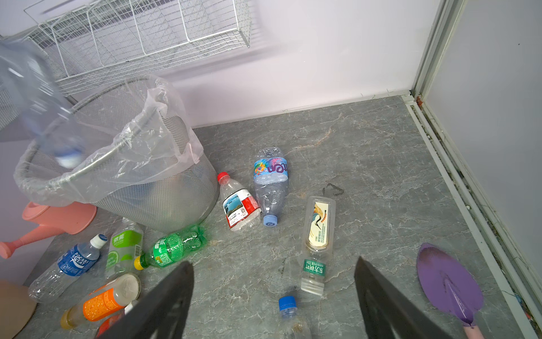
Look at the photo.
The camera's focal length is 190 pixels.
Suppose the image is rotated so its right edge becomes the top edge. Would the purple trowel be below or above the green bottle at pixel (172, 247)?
above
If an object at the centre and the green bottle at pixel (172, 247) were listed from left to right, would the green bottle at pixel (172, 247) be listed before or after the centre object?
before
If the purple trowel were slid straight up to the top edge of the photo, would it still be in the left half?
no
